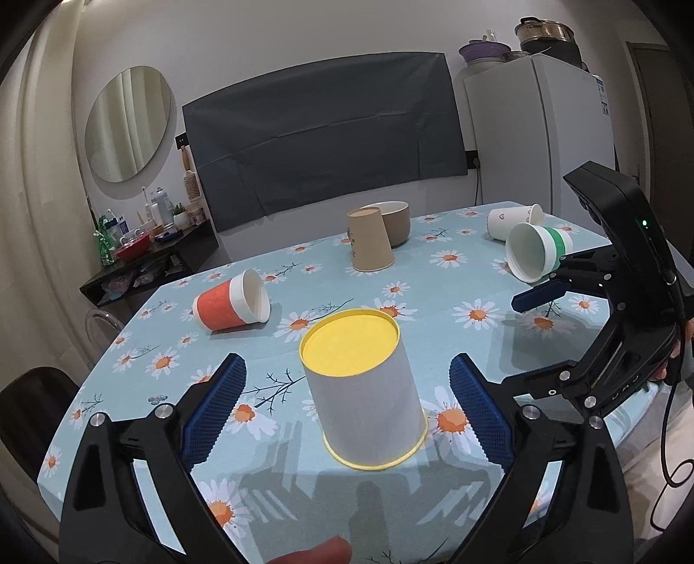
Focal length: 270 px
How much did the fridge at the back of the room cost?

I can't tell its price from the photo.

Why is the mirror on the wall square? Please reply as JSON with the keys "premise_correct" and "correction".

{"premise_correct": false, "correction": "The mirror on the wall is rounded, not square."}

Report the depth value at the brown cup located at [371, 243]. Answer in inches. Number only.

15.4

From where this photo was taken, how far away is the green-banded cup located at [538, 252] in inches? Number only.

11.3

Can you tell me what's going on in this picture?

Black grippers with blue pads are positioned around a table with a flowery cloth, holding several paper cups, a bowl and a pale cylinder with a yellow top, in a room with a fridge and a mirror.

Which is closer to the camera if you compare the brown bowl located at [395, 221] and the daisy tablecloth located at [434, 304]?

daisy tablecloth

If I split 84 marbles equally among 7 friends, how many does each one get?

12 marbles each

